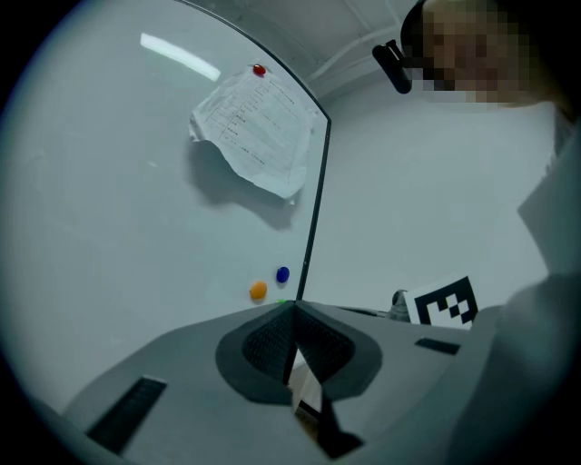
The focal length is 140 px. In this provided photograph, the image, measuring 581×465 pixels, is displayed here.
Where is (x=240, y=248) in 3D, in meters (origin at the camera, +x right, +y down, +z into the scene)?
(-0.071, 0.022, 0.184)

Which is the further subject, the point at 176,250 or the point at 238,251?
the point at 238,251

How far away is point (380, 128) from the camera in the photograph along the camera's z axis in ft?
2.90

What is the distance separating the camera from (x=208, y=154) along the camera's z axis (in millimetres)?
144

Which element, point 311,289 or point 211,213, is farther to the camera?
point 311,289

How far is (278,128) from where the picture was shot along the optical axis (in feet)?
0.71

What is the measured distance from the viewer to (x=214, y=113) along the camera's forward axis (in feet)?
0.44

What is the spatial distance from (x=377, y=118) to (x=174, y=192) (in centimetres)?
158.0

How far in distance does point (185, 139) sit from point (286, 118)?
201 millimetres

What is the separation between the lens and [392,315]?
127mm

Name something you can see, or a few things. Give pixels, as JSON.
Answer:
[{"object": "red magnet", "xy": [258, 70]}]

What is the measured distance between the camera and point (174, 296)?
0.12 meters

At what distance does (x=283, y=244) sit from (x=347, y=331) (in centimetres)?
19.2

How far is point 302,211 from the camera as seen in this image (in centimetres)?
28.0

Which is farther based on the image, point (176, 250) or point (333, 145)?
point (333, 145)

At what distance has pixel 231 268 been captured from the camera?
0.576ft

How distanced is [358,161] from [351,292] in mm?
1002

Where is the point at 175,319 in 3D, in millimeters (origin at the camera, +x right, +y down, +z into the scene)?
(-137, 103, 118)
